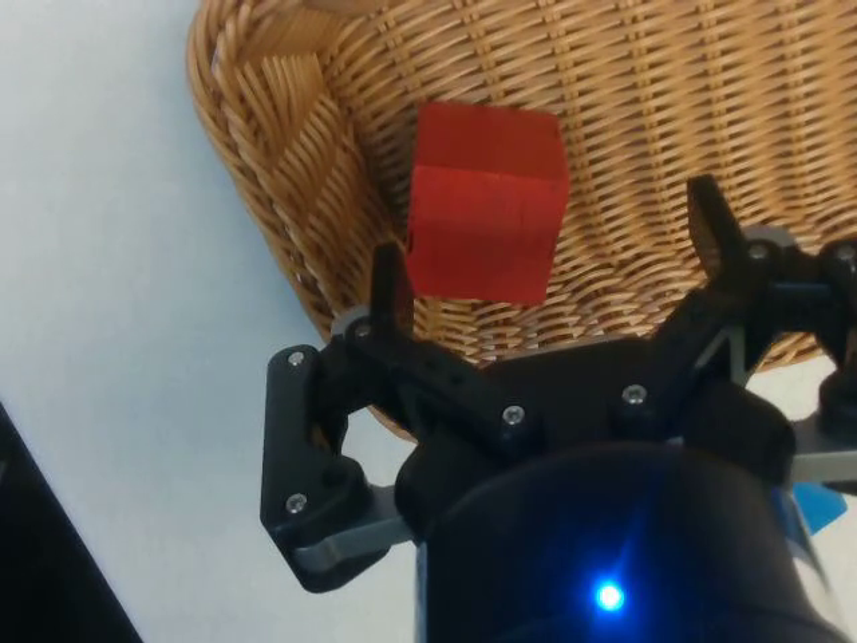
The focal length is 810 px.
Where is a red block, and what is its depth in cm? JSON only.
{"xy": [482, 202], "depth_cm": 25.6}
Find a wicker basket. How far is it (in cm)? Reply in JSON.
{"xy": [268, 121], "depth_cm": 25.5}
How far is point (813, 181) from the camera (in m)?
0.315
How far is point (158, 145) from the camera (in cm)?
32.1
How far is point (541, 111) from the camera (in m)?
0.293
